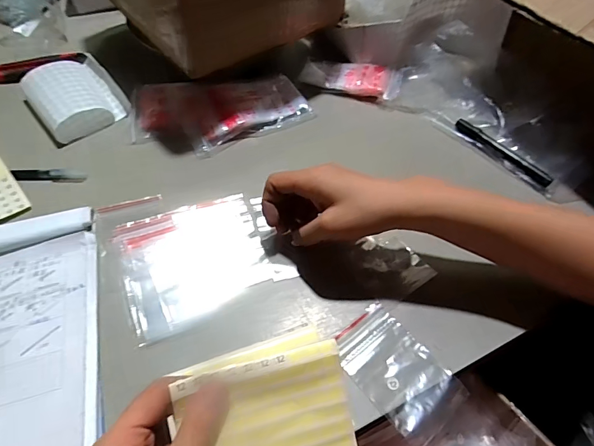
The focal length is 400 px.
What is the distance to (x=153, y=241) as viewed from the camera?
411 mm

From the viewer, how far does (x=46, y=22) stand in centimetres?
64.9

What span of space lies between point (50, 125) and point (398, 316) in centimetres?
45.9

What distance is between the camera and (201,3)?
409mm

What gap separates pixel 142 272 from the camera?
39.2cm

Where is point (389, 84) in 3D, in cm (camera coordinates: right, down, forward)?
(12.8, -19.0, 54.7)

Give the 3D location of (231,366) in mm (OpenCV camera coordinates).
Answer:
(-47, 104, 286)

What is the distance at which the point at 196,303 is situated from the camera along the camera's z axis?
374 mm

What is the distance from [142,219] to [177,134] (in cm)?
13.2

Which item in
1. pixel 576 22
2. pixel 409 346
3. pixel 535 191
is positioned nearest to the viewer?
pixel 409 346

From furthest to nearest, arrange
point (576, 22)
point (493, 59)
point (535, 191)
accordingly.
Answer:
point (493, 59) → point (535, 191) → point (576, 22)

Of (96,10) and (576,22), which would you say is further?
(96,10)

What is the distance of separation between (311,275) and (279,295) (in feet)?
0.60

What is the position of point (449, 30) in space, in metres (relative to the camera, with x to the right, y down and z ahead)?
(0.212, -0.268, 0.553)

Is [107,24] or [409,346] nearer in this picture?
[409,346]

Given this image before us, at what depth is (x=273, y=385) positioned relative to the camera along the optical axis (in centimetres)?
29.3

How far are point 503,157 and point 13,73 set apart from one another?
675 millimetres

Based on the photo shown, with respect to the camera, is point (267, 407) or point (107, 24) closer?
point (267, 407)

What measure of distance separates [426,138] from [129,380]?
1.542 feet

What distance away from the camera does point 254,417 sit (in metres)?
0.29

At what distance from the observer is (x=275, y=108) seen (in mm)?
530

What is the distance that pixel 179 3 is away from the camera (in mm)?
400

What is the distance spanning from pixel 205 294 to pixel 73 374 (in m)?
0.12
